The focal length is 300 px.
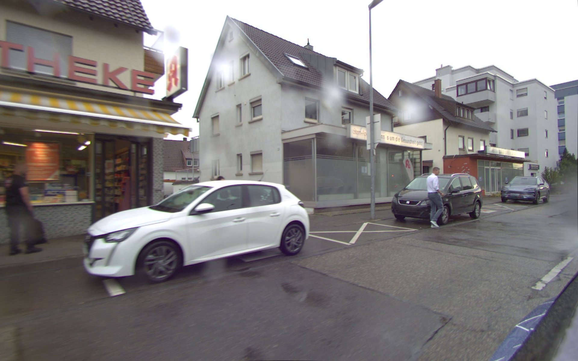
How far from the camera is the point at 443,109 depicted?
2535cm

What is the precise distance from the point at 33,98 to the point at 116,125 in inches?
73.0

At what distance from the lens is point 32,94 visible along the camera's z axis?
20.6 feet

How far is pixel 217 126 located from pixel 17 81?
1315 cm

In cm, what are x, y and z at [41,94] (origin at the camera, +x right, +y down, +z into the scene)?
(-524, -171, 643)

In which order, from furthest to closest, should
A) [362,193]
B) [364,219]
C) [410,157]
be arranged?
[410,157] > [362,193] > [364,219]

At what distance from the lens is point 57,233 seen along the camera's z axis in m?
6.94

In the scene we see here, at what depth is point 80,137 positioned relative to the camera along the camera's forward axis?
7235 millimetres

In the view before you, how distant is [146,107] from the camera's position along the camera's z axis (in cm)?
793

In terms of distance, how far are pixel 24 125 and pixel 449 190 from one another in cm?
1206

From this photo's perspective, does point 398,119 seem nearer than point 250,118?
No

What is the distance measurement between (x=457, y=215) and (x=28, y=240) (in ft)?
43.8

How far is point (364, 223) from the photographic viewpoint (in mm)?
9729

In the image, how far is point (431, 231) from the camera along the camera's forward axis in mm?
8557

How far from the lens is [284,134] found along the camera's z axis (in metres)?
13.7

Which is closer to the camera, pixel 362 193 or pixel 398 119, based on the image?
pixel 362 193

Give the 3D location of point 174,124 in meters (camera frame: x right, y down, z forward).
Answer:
(-2.42, -1.11, 6.55)

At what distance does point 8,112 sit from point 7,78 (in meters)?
1.72

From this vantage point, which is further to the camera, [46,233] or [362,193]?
[362,193]

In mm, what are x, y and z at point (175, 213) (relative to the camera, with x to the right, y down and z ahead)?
(-1671, 530, 4536)

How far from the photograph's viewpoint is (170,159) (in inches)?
1684

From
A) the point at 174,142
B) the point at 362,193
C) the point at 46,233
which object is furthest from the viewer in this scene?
the point at 174,142

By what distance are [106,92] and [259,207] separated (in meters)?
4.67
